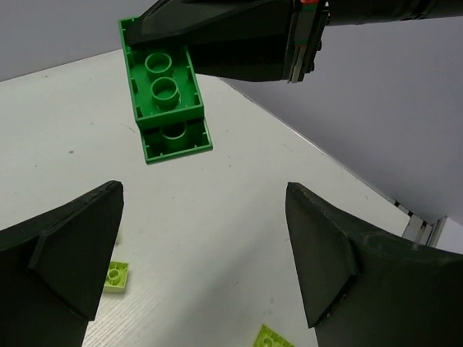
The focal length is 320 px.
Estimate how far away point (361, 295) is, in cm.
7.1
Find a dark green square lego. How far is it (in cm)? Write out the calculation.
Pixel: (166, 98)
Edge pixels: (128, 76), (191, 63)
Apparent span = √((191 − 128)² + (76 − 63)²) = 64 px
Real span ≈ 3.0 cm
Distance from the camera = focal length × real span / apparent span = 320 × 3.0 / 64 = 15.0 cm
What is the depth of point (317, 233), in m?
0.101
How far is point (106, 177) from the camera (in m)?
0.502
